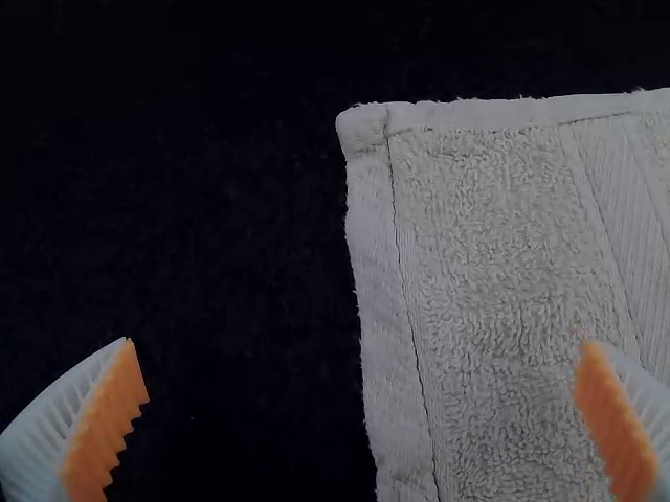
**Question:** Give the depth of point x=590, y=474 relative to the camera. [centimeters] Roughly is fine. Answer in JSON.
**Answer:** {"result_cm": 11}

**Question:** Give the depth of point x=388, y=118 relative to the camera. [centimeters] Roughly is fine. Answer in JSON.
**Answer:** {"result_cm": 15}

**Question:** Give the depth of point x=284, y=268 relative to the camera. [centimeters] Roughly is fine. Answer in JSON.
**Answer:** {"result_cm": 14}

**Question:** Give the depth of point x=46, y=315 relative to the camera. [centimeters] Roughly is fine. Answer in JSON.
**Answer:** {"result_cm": 13}

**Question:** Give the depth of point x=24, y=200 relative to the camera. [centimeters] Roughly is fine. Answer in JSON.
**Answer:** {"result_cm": 15}

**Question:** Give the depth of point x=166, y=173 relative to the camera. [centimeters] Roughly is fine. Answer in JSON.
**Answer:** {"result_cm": 15}

